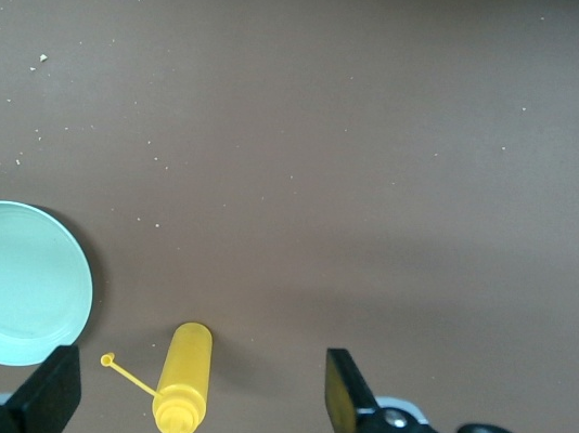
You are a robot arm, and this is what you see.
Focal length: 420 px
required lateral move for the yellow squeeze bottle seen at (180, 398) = left
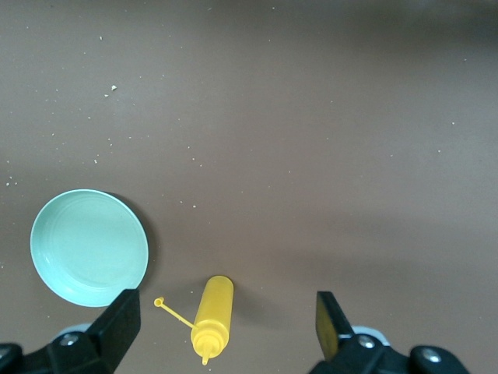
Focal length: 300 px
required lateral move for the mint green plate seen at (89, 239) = left
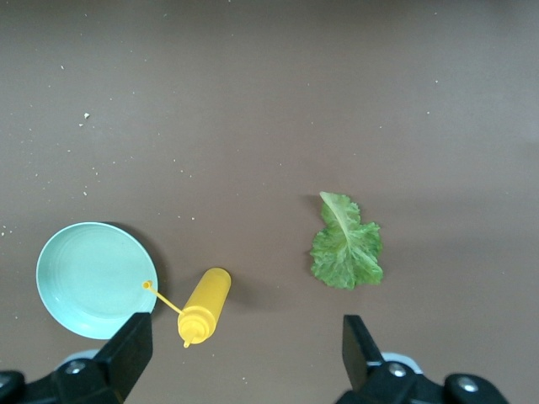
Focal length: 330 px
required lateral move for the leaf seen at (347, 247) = right
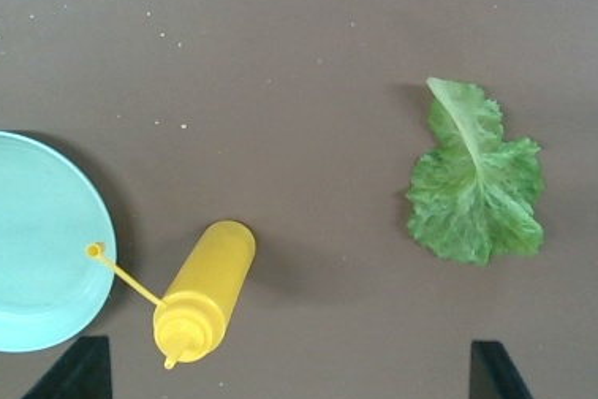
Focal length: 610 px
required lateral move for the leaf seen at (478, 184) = right
